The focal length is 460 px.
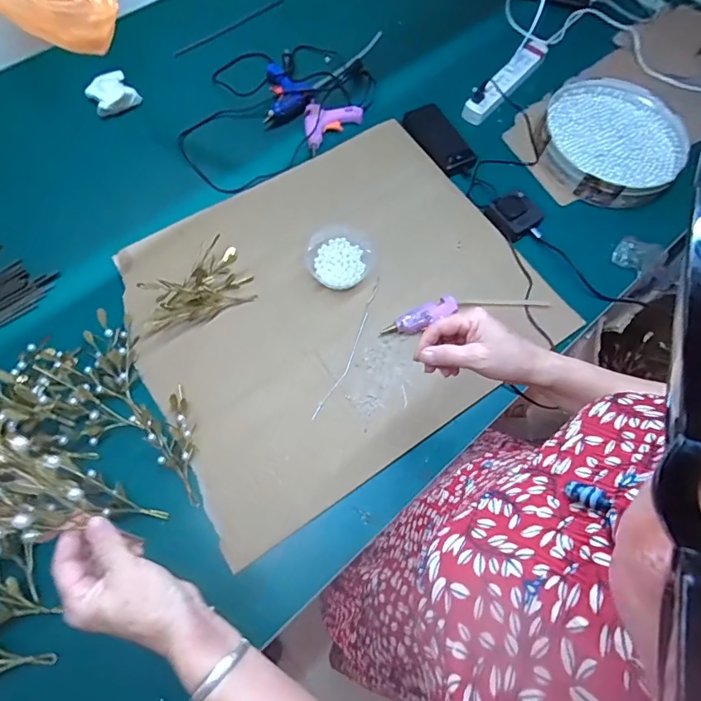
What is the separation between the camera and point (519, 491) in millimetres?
296

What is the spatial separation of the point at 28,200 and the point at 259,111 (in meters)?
0.482

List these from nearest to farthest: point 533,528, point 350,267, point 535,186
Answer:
point 533,528 < point 350,267 < point 535,186

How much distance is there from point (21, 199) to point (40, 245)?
0.297ft

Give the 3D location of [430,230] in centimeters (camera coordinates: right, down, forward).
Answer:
(13.6, -20.3, 77.8)

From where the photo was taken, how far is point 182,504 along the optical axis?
2.047ft

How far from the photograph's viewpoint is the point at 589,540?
0.225 metres

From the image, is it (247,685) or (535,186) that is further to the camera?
(535,186)

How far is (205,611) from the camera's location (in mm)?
375

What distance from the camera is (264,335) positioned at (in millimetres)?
682

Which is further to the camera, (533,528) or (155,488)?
(155,488)

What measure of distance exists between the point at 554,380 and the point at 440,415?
244mm

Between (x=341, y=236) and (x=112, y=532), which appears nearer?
(x=112, y=532)

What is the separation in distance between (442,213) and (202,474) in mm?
572

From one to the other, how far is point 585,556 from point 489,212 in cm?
68.4

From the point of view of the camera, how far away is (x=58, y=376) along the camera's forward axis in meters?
0.606

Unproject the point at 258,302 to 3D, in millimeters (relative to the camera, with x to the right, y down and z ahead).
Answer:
(-144, -74, 714)

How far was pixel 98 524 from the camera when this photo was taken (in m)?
0.378

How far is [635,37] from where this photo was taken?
1021 millimetres

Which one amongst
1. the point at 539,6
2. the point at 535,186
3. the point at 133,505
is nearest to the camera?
the point at 133,505

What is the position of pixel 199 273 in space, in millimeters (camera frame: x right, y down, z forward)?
(-226, -116, 685)

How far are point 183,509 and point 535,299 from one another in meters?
0.612

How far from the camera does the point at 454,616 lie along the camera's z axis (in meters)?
0.256
